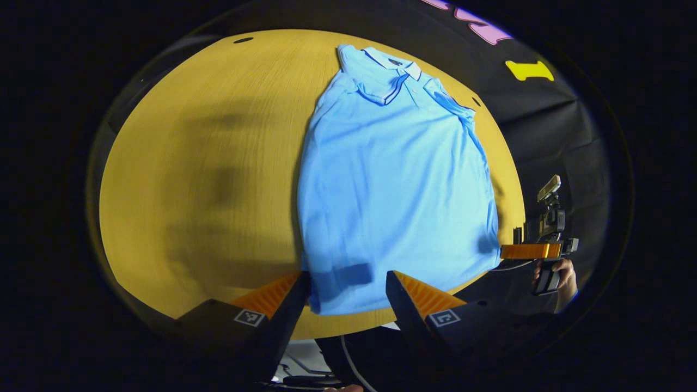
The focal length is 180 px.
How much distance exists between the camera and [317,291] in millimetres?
122

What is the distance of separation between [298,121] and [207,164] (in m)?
0.103

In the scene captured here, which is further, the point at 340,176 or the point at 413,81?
the point at 413,81

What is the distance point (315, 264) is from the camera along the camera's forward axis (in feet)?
0.413

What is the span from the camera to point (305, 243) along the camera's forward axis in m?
0.128

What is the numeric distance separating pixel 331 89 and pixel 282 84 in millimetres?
66

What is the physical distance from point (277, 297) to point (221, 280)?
0.201ft

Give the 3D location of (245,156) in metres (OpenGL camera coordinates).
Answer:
(-0.095, 0.044, -0.132)

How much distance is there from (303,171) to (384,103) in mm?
161

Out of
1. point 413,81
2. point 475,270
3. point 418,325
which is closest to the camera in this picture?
point 418,325

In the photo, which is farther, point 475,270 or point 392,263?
point 475,270

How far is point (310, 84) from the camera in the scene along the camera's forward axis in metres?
0.180

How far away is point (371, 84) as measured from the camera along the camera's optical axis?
21.1cm

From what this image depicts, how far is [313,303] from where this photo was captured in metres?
0.122

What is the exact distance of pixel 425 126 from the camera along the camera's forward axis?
0.234m

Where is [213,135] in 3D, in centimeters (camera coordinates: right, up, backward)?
(-13.6, 7.2, -12.1)

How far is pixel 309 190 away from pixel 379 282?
112 millimetres

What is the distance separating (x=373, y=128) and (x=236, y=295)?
0.238m

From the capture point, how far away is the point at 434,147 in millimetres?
227

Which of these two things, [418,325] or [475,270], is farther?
[475,270]

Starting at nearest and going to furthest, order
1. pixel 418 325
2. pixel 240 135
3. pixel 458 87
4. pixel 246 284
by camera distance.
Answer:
1. pixel 418 325
2. pixel 246 284
3. pixel 240 135
4. pixel 458 87

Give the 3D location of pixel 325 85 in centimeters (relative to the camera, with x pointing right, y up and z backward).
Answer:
(-3.6, 17.6, -18.8)

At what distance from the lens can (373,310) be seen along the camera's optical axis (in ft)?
0.460
